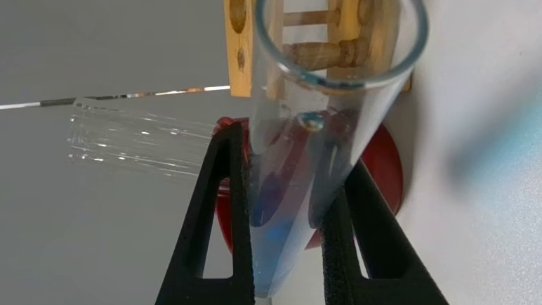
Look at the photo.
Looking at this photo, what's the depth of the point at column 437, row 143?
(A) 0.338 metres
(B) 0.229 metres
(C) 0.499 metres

(B) 0.229 metres

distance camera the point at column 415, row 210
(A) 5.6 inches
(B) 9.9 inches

(B) 9.9 inches

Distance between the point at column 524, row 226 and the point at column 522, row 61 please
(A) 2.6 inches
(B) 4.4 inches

(A) 2.6 inches

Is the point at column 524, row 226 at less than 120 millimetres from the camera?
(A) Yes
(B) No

(B) No

